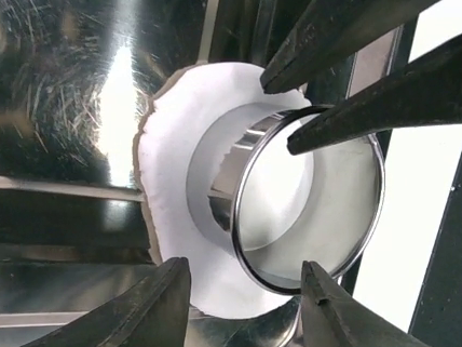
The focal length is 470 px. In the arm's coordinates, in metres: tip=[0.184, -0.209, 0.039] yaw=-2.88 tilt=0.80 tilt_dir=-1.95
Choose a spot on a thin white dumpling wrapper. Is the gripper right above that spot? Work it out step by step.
Thin white dumpling wrapper: at (216, 88)
Where the gripper would land: (243, 266)
Offset right in the picture ≈ 0.005 m (as if seen from straight overhead; perspective puts the point's pixel left of the landing spot)
Offset up in the picture ≈ 0.054 m
Picture right, in the arm's axes = (cos(yaw), sin(yaw)) = (cos(-2.88), sin(-2.88)) = (-0.966, -0.259)
Picture up, in the arm's axes = (-sin(yaw), cos(yaw)) = (0.259, -0.966)
Move = offset right × picture right + offset up × picture up = 0.005 × (-0.966, -0.259) + 0.054 × (0.259, -0.966) = (0.009, -0.053) m
New position = tip + move = (0.184, -0.209) + (0.009, -0.053) = (0.193, -0.262) m
Distance to move = √(0.009² + (-0.053)²) = 0.054 m
Lined up (within 0.02 m)? 0.054 ≥ 0.02, so no
